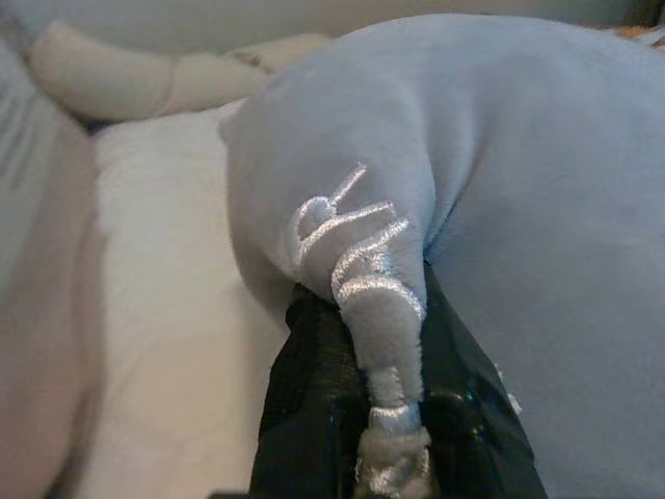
Prompt: What is the distance between the camera and point column 155, row 220? No need to be exact.
Response: The camera is 542 millimetres from point column 155, row 220.

Prompt: What is the distance between the camera and point column 175, row 444? No need to be exact.
Response: The camera is 285 millimetres from point column 175, row 444.

Prompt: What is the distance between the camera and point column 542, row 287? No need to be exact.
Response: The camera is 99 millimetres from point column 542, row 287.

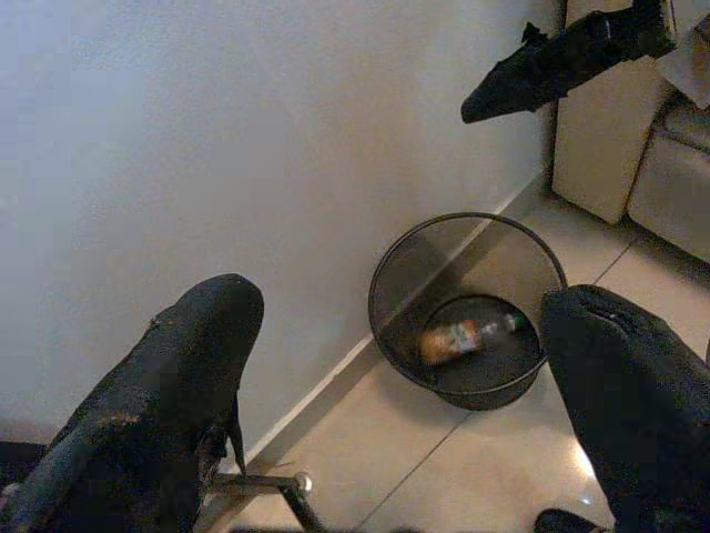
Prompt: What is the distance between the camera and point column 121, row 146? No need to be exact.
Response: The camera is 346 millimetres from point column 121, row 146.

Prompt: What is the distance between the camera and point column 74, row 269? No need to be exact.
Response: The camera is 373 millimetres from point column 74, row 269.

Prompt: What is the distance between the camera and point column 543, row 192? No need to be exact.
Response: The camera is 933 millimetres from point column 543, row 192.

